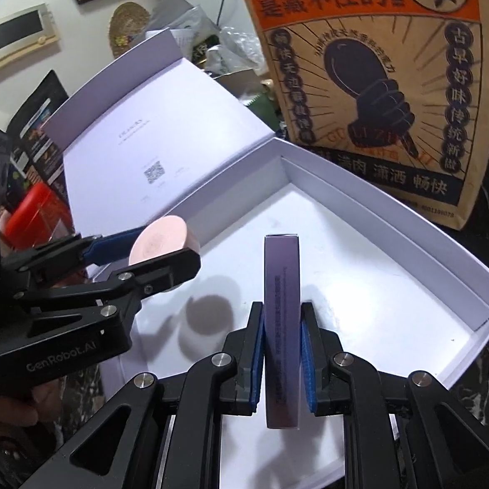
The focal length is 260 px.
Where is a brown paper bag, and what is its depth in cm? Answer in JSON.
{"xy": [374, 83], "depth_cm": 12.6}
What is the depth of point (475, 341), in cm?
10.4
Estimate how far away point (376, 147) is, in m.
0.162
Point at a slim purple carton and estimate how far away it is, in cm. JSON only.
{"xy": [282, 291], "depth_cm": 10.2}
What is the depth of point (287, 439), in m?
0.122
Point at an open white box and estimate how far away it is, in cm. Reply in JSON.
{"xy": [428, 228], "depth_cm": 12.0}
